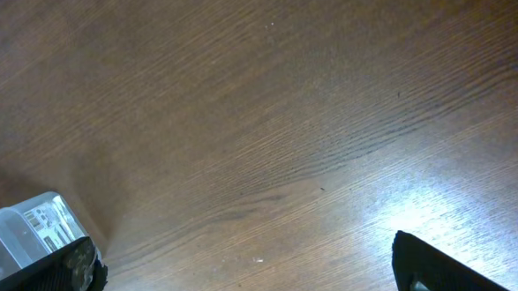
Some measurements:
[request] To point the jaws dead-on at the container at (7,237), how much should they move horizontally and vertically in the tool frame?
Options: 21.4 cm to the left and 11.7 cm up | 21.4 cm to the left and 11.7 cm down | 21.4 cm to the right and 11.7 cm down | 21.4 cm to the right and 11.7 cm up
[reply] 21.4 cm to the left and 11.7 cm down
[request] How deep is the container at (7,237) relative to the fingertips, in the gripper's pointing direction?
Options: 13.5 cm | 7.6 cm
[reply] 13.5 cm
